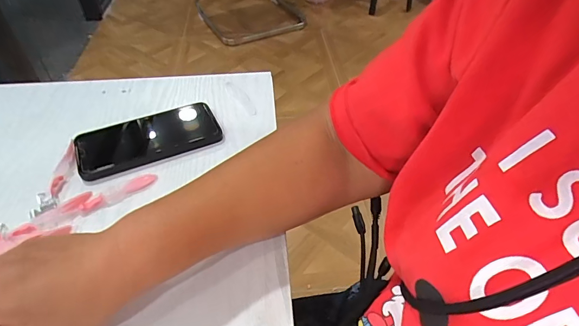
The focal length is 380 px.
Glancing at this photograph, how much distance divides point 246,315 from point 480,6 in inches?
10.56

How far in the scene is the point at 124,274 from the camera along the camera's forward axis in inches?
10.42

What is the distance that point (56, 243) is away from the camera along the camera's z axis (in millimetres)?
272

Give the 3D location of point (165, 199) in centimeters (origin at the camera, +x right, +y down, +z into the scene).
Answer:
(-9.7, 2.9, 30.1)

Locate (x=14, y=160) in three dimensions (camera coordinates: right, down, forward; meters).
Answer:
(-0.319, -0.003, 0.447)

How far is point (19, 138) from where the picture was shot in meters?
0.468

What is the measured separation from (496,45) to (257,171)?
0.181 metres

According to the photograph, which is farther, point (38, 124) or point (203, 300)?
point (38, 124)

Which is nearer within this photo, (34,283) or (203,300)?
(34,283)

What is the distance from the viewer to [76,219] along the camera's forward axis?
380 millimetres

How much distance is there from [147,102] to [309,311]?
34.3cm

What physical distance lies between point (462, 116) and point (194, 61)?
1.893 m

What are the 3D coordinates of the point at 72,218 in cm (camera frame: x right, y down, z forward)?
(-21.4, 5.4, 38.0)

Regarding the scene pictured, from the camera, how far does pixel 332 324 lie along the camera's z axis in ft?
1.474

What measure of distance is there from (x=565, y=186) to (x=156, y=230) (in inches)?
9.76

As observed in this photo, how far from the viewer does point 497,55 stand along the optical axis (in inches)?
7.73

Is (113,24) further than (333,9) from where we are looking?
Yes

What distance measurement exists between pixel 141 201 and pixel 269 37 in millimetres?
1671

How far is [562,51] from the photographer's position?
0.178 metres

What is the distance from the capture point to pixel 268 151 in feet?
1.036

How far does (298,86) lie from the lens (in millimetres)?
1663

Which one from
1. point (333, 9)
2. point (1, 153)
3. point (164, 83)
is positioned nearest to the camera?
point (1, 153)

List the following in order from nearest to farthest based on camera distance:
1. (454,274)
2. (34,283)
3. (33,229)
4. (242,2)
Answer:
(454,274) < (34,283) < (33,229) < (242,2)
